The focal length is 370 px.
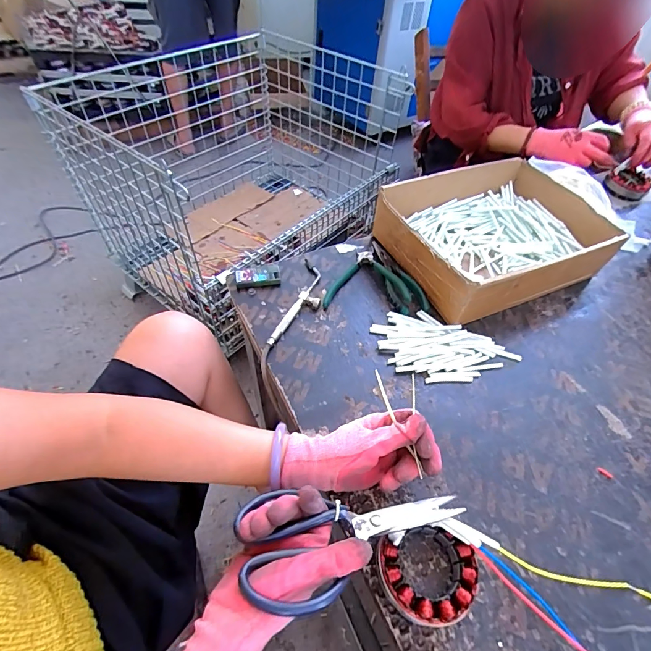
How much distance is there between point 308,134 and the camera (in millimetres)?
1411

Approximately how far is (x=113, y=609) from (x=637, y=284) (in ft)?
2.774

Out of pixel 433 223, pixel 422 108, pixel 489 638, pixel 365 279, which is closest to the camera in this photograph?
pixel 489 638

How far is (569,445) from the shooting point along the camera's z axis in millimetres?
439

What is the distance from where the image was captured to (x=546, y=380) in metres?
0.497

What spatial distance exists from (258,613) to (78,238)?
1.644 meters

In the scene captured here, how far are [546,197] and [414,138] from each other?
1.976 feet

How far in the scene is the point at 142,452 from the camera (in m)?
0.345

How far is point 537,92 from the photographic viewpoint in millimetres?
900

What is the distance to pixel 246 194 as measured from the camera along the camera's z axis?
152.0 cm

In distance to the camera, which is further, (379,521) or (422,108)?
(422,108)

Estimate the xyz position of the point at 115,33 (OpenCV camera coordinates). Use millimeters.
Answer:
(-1186, -1649, 2101)

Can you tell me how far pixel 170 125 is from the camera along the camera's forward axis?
4.139 feet

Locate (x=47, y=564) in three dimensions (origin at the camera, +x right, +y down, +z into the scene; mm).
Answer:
(-262, 225, 351)

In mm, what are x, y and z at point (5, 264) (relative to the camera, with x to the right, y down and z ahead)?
(-1187, -228, 1382)

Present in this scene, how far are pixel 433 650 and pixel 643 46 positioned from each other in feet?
7.218

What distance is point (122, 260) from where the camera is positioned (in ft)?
4.056

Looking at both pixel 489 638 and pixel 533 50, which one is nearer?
pixel 489 638

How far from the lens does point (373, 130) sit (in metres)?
1.240

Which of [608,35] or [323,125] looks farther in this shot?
[323,125]

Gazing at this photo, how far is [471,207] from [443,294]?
0.256m

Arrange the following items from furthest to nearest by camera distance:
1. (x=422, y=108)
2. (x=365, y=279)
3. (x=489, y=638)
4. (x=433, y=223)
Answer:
1. (x=422, y=108)
2. (x=433, y=223)
3. (x=365, y=279)
4. (x=489, y=638)

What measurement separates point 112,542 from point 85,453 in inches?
4.61
